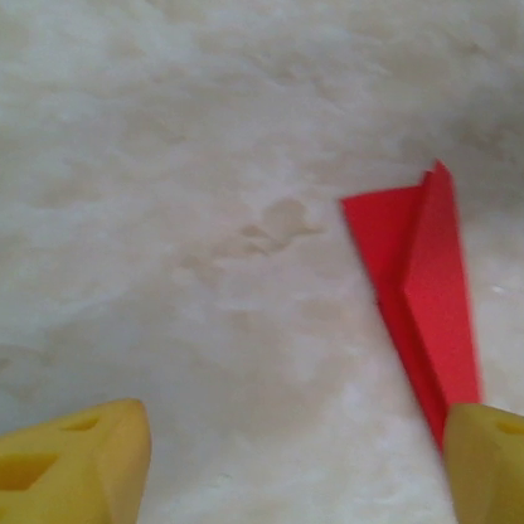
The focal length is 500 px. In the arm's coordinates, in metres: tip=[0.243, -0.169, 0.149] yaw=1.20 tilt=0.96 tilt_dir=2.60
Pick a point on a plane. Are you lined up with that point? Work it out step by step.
Plane: at (427, 280)
Where the gripper would land if it went straight down: (223, 470)
Offset right in the picture: about 0.097 m
Offset up in the picture: about 0.092 m
Picture right, in the arm's axes = (cos(yaw), sin(yaw)) = (cos(1.20), sin(1.20)) = (0.362, 0.932)
Picture up, in the arm's axes = (-sin(yaw), cos(yaw)) = (-0.932, 0.362)
Move = offset right * picture right + offset up * picture up = 0.097 * (0.362, 0.932) + 0.092 * (-0.932, 0.362) = (-0.051, 0.124) m
Target = tip + move = (0.243, -0.169) + (-0.051, 0.124) = (0.192, -0.045) m
Distance to move = sqrt((-0.051)^2 + 0.124^2) = 0.134 m
Lined up (within 0.02 m)? 0.134 >= 0.02, so no
